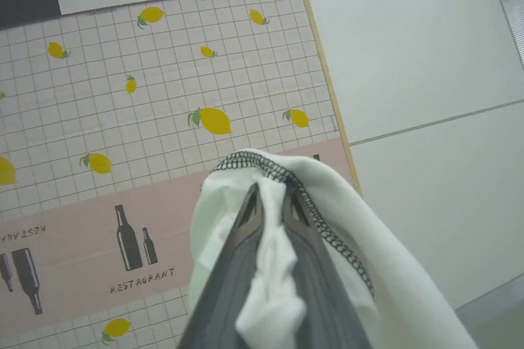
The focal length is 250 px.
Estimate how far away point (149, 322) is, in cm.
71.1
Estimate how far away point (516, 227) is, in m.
1.050
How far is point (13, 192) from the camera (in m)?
0.636
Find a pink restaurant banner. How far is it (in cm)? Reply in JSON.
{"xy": [41, 269], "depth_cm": 67.5}
